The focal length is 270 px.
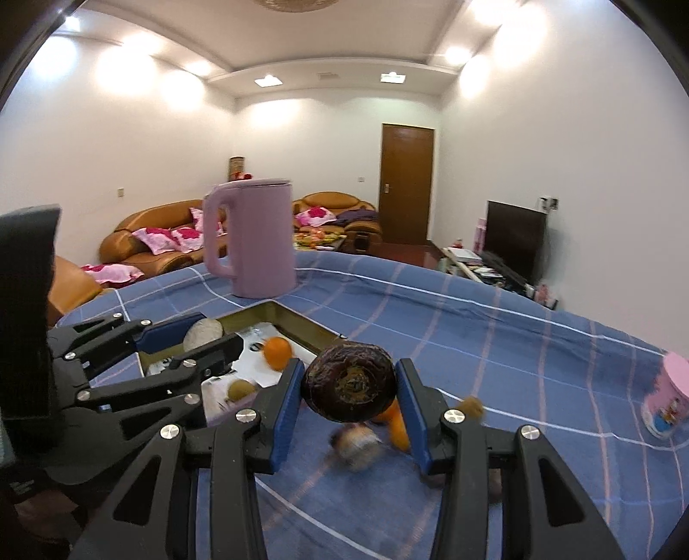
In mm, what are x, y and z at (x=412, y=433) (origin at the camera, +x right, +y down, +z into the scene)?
(22, 46, 79)

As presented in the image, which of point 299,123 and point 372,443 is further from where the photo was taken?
point 299,123

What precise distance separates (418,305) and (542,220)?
4.373ft

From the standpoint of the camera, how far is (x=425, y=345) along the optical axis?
347 millimetres

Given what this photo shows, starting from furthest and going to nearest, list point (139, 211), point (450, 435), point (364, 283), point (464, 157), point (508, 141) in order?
point (464, 157) → point (139, 211) → point (508, 141) → point (364, 283) → point (450, 435)

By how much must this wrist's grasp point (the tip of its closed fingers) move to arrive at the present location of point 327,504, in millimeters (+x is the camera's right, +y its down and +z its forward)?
(-15, 113, 18)

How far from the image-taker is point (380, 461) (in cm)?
18.5

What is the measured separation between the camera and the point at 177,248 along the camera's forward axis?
202.7cm

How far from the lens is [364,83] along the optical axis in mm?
3261

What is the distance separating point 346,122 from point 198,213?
2725mm

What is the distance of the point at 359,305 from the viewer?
44.3 centimetres

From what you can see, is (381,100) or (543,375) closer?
(543,375)

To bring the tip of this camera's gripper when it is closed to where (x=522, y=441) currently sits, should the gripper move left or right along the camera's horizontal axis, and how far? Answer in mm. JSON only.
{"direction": "right", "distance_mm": 51}

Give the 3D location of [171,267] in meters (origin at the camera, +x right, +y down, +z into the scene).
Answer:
(-1.396, -0.225, 1.749)

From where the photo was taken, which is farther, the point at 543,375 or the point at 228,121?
the point at 228,121

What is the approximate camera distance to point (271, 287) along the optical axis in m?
0.48

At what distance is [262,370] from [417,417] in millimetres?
244

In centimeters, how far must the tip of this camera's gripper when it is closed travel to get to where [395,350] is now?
21.8

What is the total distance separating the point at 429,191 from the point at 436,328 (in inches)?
168.70

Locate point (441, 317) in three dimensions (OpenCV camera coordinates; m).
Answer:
(0.142, 0.032, 0.384)

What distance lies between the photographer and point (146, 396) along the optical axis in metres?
0.09

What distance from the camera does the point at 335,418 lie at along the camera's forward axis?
0.348 feet

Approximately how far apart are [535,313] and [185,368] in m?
0.42

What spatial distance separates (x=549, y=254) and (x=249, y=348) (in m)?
1.71

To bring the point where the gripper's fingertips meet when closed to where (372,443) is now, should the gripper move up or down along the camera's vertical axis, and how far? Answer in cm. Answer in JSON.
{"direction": "down", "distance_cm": 7.3}

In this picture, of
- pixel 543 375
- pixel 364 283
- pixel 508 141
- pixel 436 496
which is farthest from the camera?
pixel 508 141

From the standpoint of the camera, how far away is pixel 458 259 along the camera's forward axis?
198.9cm
